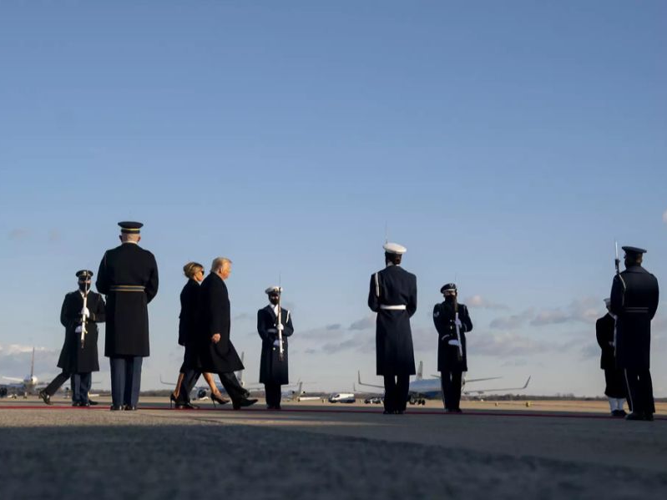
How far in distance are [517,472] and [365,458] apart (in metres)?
0.73

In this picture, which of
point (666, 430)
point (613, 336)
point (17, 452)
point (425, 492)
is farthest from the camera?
point (613, 336)

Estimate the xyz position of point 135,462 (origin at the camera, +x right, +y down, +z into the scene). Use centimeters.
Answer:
(-79, 85, 396)

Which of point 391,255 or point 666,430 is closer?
point 666,430

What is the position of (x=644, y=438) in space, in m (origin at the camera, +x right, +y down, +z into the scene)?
(2.12, 1.28, 6.78)

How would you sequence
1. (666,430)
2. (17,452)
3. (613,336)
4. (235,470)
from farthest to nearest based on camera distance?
(613,336), (666,430), (17,452), (235,470)

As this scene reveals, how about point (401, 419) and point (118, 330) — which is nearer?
point (401, 419)

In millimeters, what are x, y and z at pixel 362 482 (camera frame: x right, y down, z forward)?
(98, 784, 3356)

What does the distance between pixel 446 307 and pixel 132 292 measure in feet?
17.7

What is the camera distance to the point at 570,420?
1047 cm

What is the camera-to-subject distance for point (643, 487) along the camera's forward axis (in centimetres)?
341

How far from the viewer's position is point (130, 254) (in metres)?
12.0

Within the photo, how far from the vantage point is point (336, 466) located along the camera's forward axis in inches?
153

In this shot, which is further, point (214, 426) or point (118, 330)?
point (118, 330)

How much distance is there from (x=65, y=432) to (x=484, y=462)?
2747mm

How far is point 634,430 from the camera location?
8.11 meters

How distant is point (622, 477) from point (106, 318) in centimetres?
912

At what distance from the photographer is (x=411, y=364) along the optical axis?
489 inches

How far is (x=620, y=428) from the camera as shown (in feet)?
27.6

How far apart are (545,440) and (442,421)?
3.12m

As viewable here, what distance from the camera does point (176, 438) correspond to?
5313 millimetres

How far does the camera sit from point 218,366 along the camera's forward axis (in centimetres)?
1298

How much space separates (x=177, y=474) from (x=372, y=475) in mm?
700
